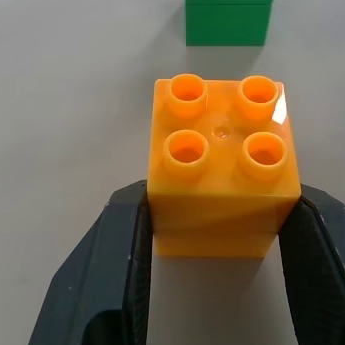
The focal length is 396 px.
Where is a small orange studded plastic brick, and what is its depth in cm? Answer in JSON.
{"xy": [223, 162], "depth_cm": 8.5}
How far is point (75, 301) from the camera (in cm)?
6.1
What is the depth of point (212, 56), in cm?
15.2
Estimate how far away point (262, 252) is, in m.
0.094
